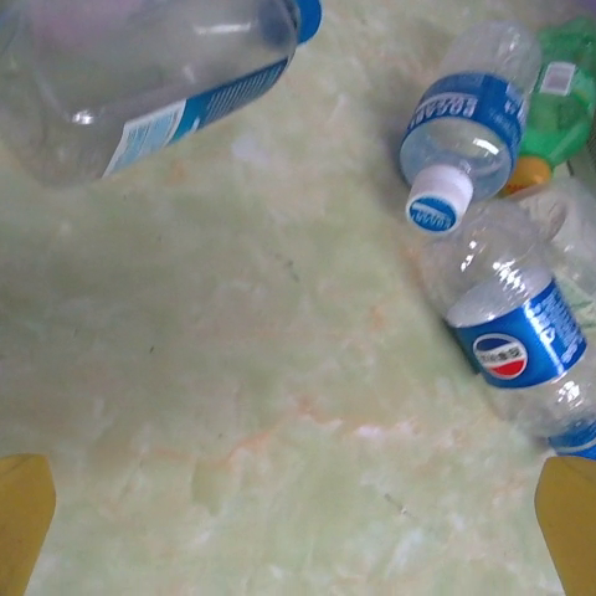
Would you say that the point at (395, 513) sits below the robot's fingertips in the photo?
yep
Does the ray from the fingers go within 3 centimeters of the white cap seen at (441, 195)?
nope
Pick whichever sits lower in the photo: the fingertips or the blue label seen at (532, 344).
the fingertips
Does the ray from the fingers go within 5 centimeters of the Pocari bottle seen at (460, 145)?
nope
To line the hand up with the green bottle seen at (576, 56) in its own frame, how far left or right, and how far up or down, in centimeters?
20.2 centimeters right; 5.4 centimeters up
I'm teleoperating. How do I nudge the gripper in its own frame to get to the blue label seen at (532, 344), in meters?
0.115 meters right; 0.063 meters down; 0.129 meters forward
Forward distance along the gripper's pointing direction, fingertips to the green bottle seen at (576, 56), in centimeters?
32.6 centimeters
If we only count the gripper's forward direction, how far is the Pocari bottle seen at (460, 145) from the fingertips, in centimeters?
19.3 centimeters
